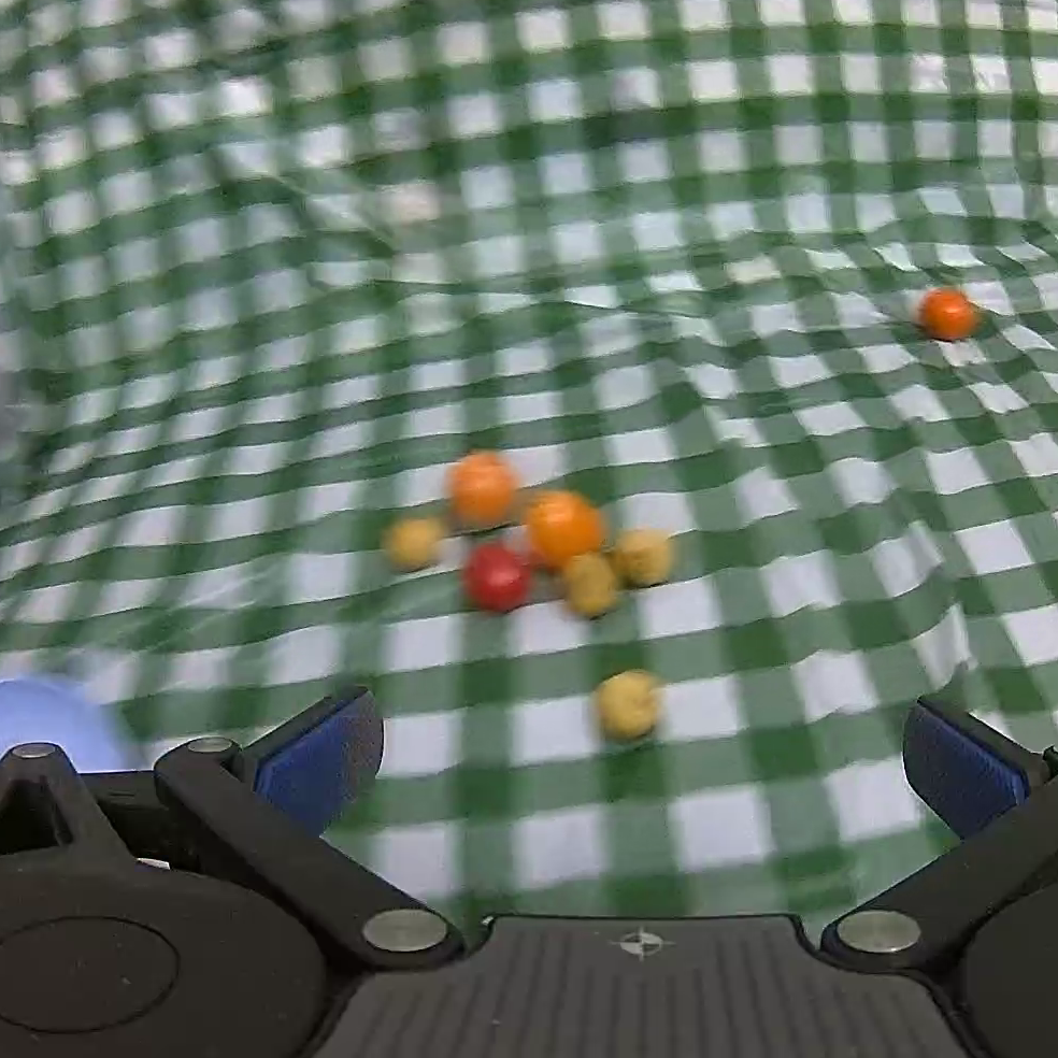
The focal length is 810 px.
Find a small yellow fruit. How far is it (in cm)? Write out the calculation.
Location: (629, 702)
Opposite edges: (622, 672), (638, 739)
Size in the image = sqrt((638 - 622)**2 + (739 - 672)**2) = 69 px
True size ~ 2.8 cm
Distance = focal length * true size / size in the image = 810 * 2.8 / 69 = 32.9 cm
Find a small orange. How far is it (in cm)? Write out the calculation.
Location: (480, 484)
Opposite edges: (476, 453), (491, 525)
Size in the image = sqrt((491 - 476)**2 + (525 - 453)**2) = 74 px
True size ~ 3.9 cm
Distance = focal length * true size / size in the image = 810 * 3.9 / 74 = 42.7 cm
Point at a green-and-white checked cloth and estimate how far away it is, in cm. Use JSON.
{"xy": [582, 134], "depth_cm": 56.7}
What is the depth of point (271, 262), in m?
0.561
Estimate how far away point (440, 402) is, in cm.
50.6
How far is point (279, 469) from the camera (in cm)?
47.0
